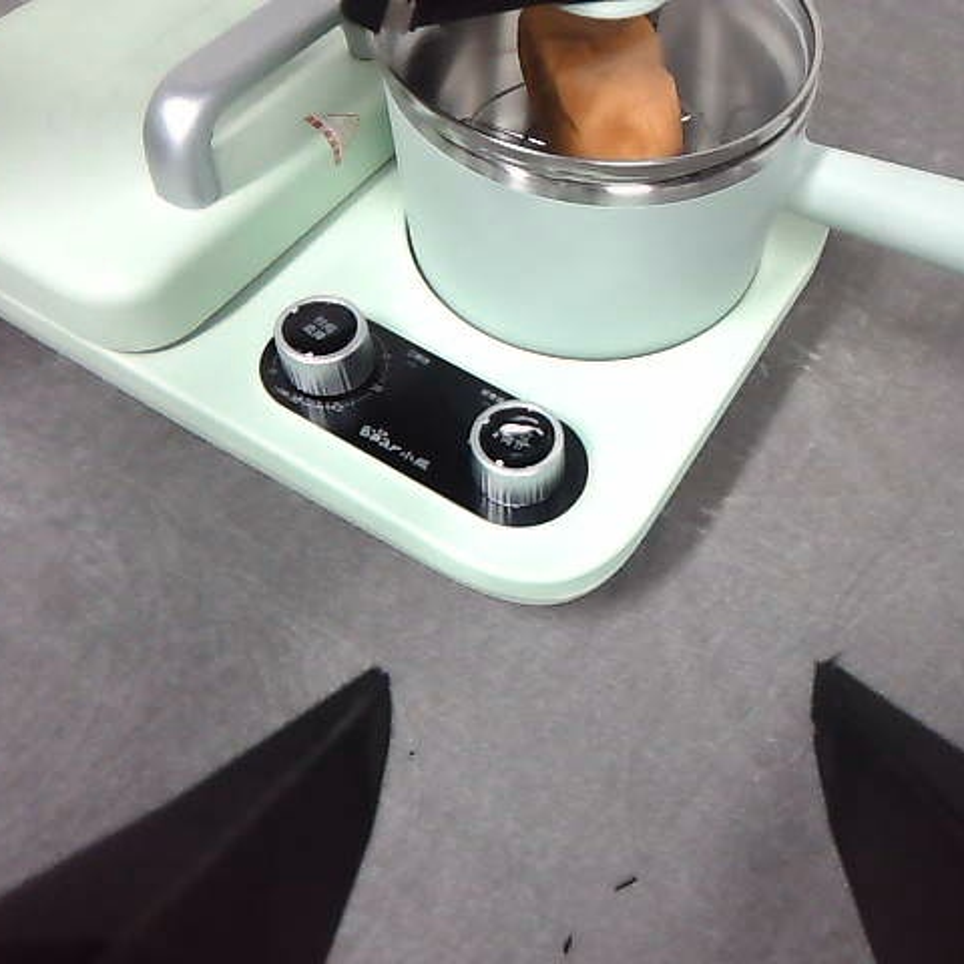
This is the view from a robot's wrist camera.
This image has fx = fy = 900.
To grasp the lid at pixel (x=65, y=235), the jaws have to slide left.
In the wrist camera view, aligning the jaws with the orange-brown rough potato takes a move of 0.1 cm left and 8.6 cm up.
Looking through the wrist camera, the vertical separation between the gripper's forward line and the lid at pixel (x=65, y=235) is 3.5 cm up.
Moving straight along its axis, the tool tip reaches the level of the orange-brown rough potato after 24.7 cm.
